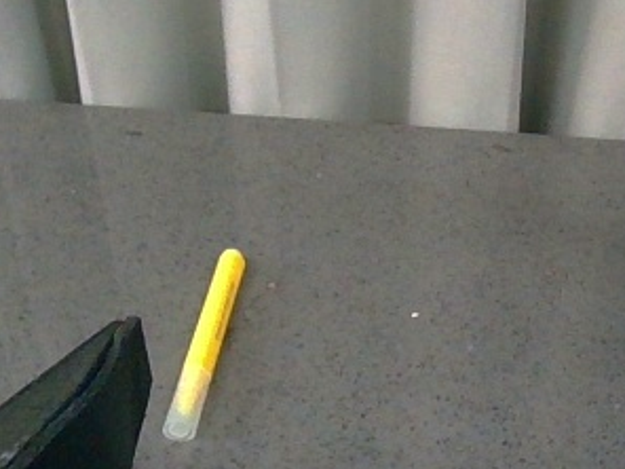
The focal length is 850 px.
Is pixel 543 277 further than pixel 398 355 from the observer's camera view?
Yes

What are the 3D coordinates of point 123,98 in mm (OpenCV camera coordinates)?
(-152, -111, 699)

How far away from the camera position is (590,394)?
42.9 cm

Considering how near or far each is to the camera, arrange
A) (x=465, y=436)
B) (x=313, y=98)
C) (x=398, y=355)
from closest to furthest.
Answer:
(x=465, y=436) < (x=398, y=355) < (x=313, y=98)

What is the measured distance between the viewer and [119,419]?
0.10 meters

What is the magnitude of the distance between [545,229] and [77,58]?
1.259 ft

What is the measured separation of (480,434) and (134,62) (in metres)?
0.42

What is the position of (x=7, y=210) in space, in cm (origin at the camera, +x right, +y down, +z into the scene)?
(-20.1, -1.7, 58.4)

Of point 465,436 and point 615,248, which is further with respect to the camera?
point 615,248

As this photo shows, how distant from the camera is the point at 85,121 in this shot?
68.5 centimetres

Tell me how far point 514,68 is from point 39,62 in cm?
38.8

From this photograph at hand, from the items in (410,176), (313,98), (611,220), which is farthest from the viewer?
(313,98)

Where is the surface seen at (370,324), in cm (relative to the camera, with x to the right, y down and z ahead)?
(3.3, 5.0, 47.8)

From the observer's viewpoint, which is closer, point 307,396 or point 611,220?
point 307,396

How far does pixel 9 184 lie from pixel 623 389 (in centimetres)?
42.8

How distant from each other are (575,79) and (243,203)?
0.28 m

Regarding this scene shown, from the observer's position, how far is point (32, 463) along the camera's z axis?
78 mm

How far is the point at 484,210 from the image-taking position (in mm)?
572

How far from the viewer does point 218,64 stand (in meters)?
0.71

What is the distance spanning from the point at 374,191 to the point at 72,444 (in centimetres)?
51.8

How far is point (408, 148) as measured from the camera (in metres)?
0.65

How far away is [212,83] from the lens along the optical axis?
71.8 cm

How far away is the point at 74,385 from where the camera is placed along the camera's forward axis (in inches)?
3.47
